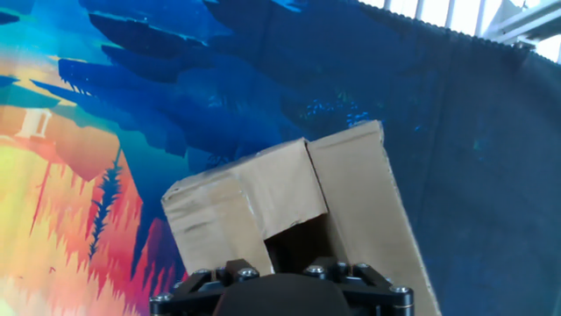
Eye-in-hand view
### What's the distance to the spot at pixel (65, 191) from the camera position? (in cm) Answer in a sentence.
I'd say 38.3cm.

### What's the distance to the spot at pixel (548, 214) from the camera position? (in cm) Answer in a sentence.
I'd say 49.1cm.

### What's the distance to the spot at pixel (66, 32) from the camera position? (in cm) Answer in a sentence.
I'd say 38.7cm.

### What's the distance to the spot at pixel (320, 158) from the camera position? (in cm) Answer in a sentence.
I'd say 27.9cm.

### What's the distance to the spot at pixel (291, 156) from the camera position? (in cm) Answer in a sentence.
I'd say 27.6cm.

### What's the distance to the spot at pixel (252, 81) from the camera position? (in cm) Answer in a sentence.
I'd say 42.2cm.

